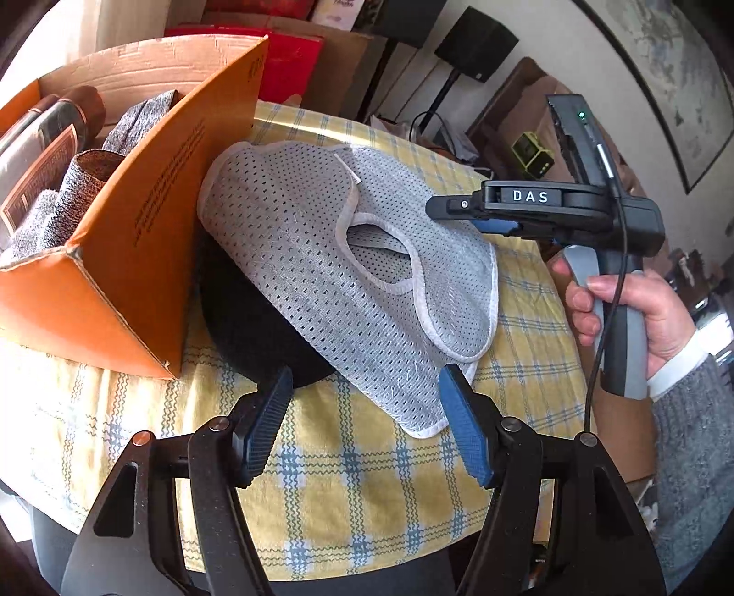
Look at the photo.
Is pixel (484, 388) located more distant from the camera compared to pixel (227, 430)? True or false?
True.
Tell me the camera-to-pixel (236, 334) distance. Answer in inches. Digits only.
4.7
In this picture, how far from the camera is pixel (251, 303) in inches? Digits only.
5.0
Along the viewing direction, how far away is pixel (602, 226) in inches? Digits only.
4.5
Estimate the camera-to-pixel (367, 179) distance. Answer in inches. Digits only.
8.1
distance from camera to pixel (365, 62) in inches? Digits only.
25.6
